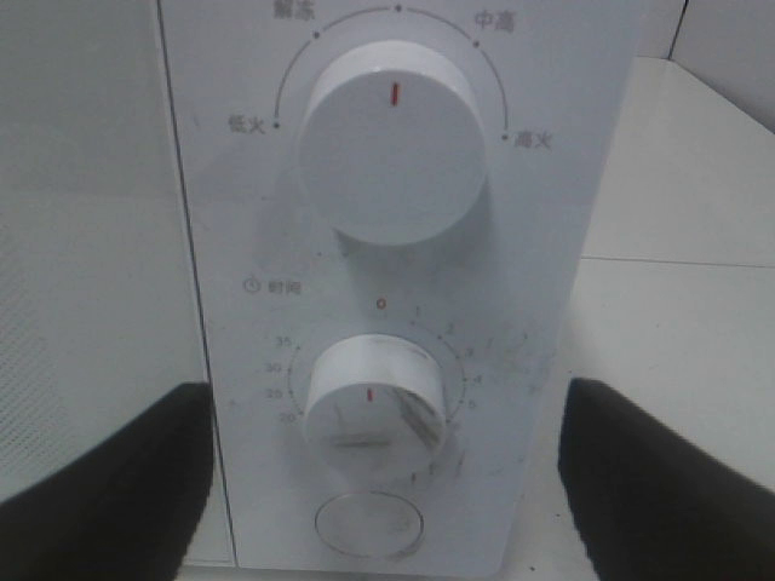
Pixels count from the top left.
Question: From the wrist camera view, how far is the round button at [359, 523] from the fingertips?
A: 97 millimeters
B: 65 millimeters
Answer: A: 97 millimeters

